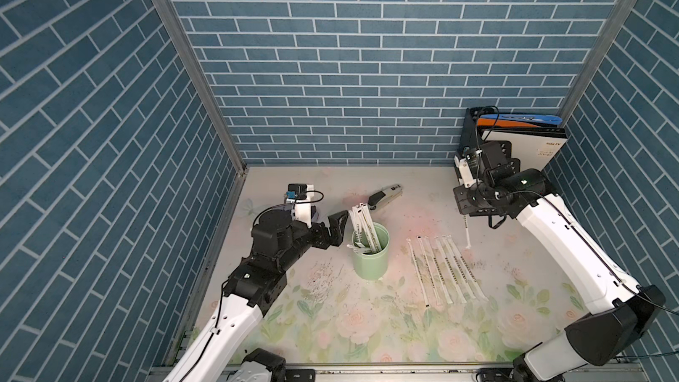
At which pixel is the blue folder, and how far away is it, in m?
(539, 120), 0.971 m
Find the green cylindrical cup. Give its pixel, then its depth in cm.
(373, 266), 87.4 cm
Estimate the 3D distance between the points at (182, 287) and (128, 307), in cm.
20.5
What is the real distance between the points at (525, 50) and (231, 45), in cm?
86.9
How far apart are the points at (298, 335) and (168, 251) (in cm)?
42.1
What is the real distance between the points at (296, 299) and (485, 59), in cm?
90.9
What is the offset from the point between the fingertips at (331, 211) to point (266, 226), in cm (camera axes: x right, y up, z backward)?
-8.3, -1.2, 20.6
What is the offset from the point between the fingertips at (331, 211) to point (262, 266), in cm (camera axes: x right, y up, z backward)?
-10.0, -9.0, 18.0
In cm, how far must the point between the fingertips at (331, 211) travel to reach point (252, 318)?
30.5
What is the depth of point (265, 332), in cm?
83.9
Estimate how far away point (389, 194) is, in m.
1.109
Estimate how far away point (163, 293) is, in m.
0.821
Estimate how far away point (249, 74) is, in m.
0.980
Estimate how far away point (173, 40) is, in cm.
86.0
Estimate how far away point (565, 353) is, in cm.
54.2
